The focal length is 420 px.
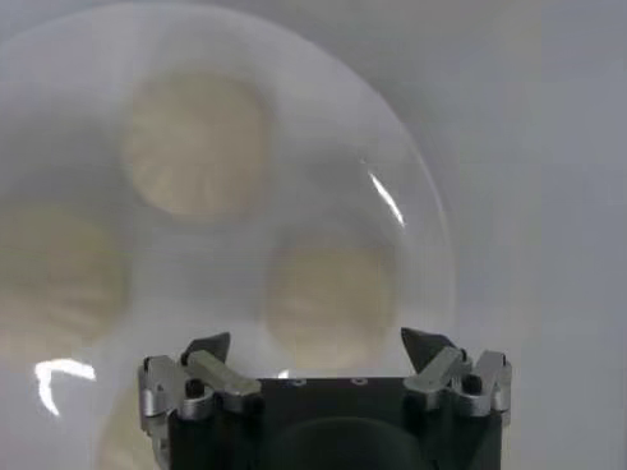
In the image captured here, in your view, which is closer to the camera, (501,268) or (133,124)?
(133,124)

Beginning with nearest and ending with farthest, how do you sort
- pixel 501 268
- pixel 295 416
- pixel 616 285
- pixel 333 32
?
pixel 295 416
pixel 333 32
pixel 501 268
pixel 616 285

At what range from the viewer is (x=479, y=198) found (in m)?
0.306

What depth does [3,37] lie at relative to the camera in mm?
216

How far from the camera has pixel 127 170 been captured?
22.9 centimetres

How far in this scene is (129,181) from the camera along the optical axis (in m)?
0.230

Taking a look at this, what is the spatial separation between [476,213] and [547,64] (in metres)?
0.129

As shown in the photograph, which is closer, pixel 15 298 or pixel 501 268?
pixel 15 298

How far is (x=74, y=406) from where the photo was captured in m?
0.221

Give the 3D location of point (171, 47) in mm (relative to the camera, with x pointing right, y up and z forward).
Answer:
(-76, 101, 225)

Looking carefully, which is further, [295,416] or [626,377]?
[626,377]

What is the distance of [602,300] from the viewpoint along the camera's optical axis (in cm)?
34.2

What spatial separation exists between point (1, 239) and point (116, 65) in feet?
0.354

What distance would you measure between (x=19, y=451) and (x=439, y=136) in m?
0.314

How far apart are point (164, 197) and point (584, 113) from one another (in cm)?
32.0

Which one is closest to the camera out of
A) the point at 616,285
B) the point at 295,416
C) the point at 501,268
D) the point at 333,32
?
the point at 295,416

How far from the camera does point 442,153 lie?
29.6 centimetres

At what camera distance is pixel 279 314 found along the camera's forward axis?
25.7 cm

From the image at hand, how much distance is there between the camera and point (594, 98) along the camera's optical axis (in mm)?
337

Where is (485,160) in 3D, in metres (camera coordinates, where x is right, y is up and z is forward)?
(0.124, 0.054, 0.307)

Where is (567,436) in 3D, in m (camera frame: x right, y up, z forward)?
(0.201, -0.159, 0.334)

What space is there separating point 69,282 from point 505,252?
0.287 m

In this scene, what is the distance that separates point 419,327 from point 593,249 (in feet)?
0.571
